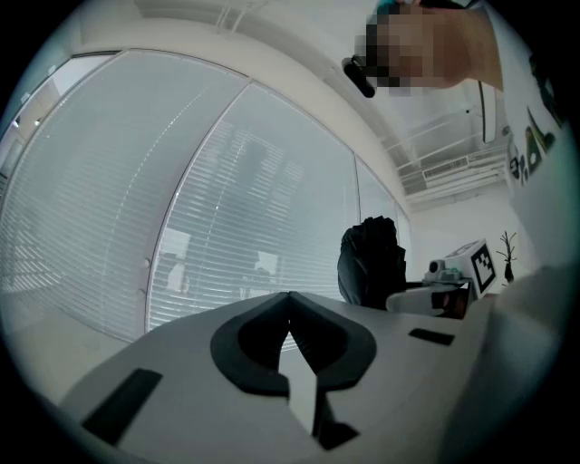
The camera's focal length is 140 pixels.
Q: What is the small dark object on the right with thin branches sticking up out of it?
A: It is a vase.
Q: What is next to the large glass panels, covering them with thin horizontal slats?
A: White blinds
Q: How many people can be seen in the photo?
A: There is one person.
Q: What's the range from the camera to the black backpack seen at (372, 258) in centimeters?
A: 15.6 centimetres.
